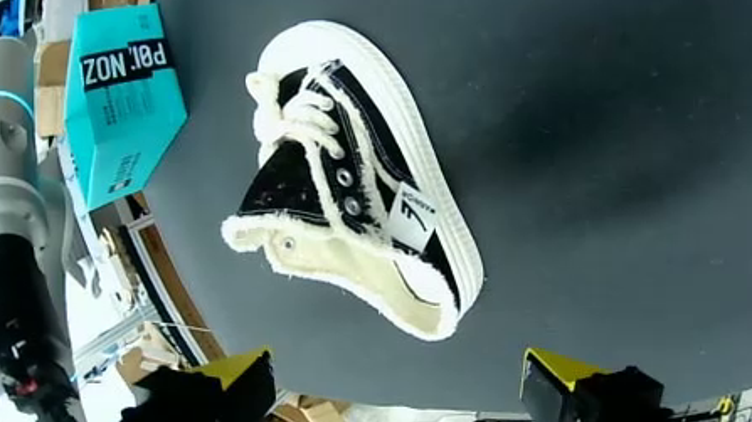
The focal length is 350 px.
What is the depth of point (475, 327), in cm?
29.2
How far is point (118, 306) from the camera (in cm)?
215.4
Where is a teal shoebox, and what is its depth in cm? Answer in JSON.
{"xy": [125, 110], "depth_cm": 34.6}
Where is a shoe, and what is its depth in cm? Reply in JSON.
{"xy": [349, 209], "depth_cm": 19.6}
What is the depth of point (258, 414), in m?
0.084
